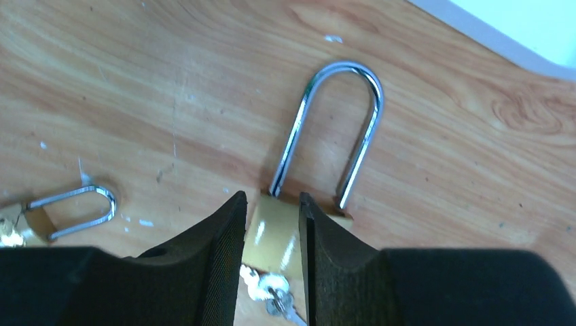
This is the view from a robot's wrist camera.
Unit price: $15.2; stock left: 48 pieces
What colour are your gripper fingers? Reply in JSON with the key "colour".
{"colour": "black"}

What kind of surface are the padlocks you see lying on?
a wood-grain surface

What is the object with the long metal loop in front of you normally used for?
locking things securely

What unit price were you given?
$15.2

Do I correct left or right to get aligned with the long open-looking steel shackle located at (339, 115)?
Right.

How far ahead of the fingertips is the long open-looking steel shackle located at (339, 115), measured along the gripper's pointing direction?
Approx. 1.7 inches.

